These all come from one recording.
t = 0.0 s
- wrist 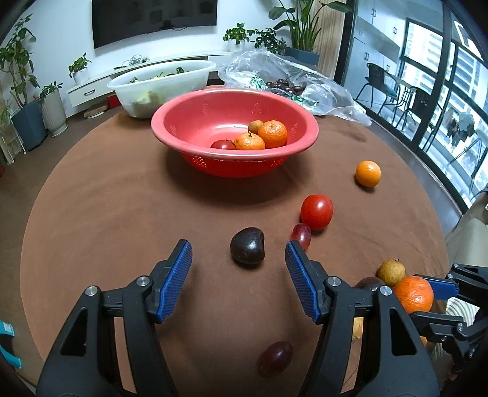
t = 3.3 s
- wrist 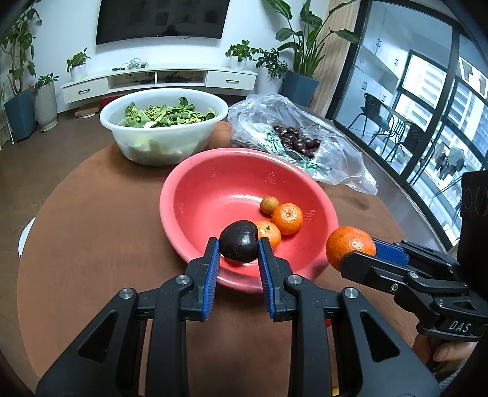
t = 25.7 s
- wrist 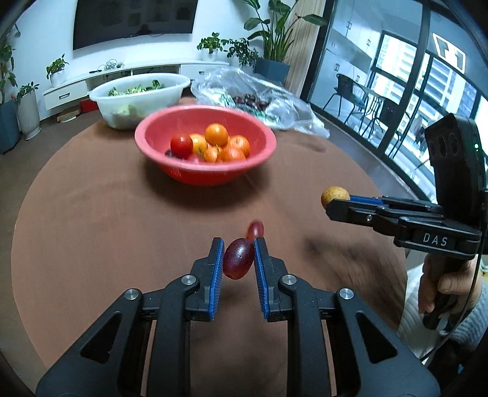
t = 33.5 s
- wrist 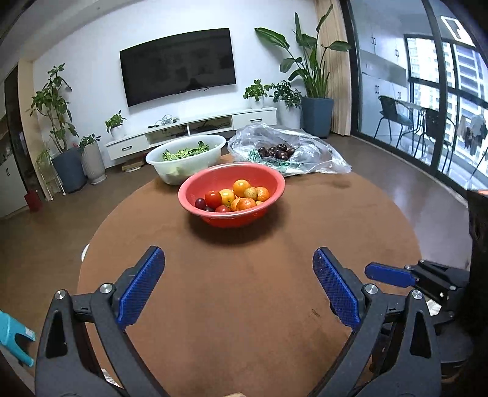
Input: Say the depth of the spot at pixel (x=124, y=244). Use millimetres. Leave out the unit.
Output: 316
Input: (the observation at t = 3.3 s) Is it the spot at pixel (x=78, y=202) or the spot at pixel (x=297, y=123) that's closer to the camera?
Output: spot at pixel (x=78, y=202)
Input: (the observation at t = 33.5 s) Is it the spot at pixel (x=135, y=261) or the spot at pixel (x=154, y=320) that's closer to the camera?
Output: spot at pixel (x=154, y=320)
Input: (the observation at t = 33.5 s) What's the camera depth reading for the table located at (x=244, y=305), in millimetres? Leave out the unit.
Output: 206
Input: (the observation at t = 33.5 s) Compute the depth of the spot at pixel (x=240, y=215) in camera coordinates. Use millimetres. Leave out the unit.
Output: 272
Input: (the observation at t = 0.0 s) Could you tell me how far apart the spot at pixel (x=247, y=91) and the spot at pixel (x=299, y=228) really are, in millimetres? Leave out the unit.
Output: 229
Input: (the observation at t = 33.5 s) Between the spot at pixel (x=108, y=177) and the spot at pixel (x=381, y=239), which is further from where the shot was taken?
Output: spot at pixel (x=108, y=177)
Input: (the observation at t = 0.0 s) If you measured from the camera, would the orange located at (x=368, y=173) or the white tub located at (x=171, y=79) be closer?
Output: orange
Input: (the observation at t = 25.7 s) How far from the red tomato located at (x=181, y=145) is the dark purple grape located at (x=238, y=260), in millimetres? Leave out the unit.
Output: 173
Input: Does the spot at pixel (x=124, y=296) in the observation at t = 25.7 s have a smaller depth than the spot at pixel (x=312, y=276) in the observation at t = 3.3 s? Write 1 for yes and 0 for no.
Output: 1
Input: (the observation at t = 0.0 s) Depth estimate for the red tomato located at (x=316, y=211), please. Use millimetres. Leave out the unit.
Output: 154
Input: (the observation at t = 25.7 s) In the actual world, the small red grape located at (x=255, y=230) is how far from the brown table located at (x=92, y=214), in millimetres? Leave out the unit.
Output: 200
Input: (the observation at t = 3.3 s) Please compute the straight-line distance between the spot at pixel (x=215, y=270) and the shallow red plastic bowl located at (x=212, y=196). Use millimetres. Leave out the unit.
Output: 162
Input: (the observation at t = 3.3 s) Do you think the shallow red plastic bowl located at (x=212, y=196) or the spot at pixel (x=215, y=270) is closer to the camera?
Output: spot at pixel (x=215, y=270)
